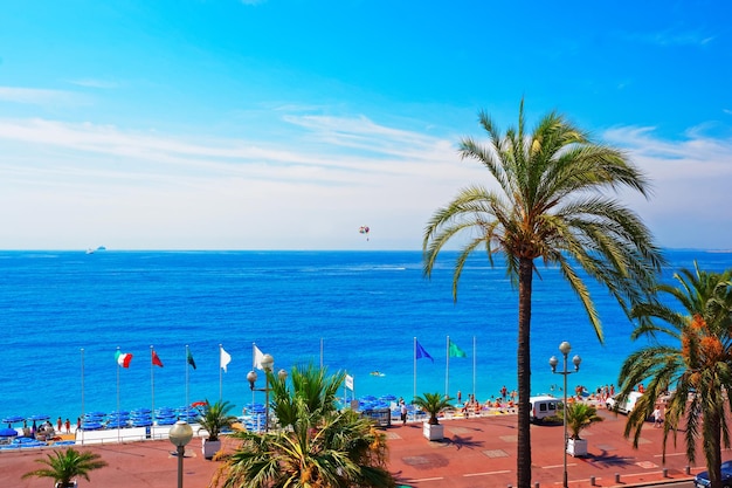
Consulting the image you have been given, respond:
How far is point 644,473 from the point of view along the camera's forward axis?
21.9 m

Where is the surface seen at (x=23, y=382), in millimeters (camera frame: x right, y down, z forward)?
(-32514, 13117, 55594)

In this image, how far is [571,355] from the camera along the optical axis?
7138 cm

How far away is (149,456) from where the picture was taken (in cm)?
2362

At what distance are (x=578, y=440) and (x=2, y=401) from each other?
154 feet

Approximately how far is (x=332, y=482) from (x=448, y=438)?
1838cm

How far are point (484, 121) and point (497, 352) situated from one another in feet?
199

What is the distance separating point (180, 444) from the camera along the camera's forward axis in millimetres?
10227

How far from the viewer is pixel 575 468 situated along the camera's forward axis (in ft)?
74.2

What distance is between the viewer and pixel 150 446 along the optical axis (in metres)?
25.2

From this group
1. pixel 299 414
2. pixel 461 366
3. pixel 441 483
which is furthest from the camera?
pixel 461 366

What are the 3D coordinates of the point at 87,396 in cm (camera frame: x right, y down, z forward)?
(-2450, 1335, 5138)

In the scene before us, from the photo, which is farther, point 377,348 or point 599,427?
point 377,348

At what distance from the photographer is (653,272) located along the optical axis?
43.3ft

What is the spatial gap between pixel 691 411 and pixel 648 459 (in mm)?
9879

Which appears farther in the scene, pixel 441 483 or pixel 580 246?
pixel 441 483

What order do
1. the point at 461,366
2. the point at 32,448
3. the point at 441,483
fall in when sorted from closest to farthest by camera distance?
the point at 441,483
the point at 32,448
the point at 461,366

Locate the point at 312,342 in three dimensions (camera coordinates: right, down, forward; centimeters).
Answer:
(-683, 1262, 7512)

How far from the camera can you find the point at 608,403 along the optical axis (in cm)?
3206

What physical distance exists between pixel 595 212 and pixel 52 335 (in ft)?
272

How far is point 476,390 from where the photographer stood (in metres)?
54.1

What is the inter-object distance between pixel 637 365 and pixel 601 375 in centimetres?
4968

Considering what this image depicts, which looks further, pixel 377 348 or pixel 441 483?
pixel 377 348
